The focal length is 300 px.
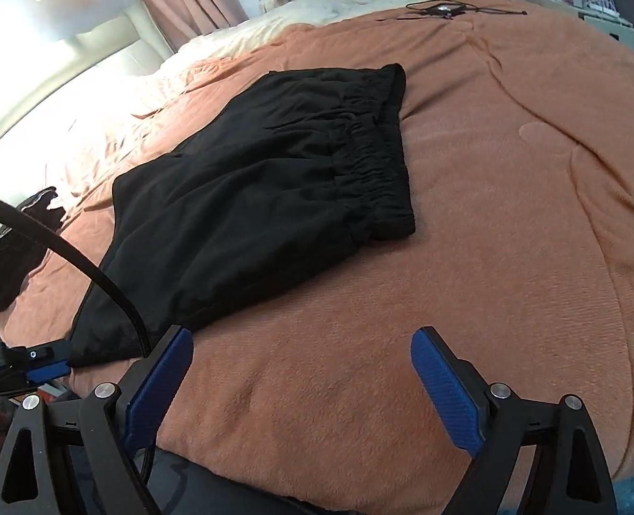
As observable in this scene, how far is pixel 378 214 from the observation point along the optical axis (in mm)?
183

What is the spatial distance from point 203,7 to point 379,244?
155.3 cm

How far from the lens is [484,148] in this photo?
199 mm

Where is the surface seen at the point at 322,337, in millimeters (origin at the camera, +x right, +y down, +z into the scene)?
(3, 44, 165)

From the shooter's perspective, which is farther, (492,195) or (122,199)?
(122,199)

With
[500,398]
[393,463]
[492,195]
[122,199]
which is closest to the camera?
[500,398]

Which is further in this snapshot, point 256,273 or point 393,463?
point 256,273

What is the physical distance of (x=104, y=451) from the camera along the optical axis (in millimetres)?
46

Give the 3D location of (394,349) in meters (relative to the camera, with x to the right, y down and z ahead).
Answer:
(0.039, 0.046, 0.146)

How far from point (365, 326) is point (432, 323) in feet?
0.118

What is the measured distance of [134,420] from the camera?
0.062 m

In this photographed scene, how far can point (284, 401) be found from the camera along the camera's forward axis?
149mm

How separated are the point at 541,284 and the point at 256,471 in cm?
17.8

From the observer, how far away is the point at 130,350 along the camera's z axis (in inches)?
7.54

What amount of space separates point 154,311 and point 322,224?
135mm

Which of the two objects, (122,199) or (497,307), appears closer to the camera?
(497,307)

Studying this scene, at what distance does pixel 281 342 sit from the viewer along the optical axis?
0.172 m

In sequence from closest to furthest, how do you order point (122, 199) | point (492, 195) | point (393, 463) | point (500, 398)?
point (500, 398)
point (393, 463)
point (492, 195)
point (122, 199)

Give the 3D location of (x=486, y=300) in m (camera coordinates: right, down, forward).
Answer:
(0.088, 0.022, 0.140)

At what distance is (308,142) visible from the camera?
0.824ft

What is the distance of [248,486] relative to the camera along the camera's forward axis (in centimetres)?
13.4

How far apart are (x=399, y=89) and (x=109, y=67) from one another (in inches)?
60.94

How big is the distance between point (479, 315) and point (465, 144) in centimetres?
14.0
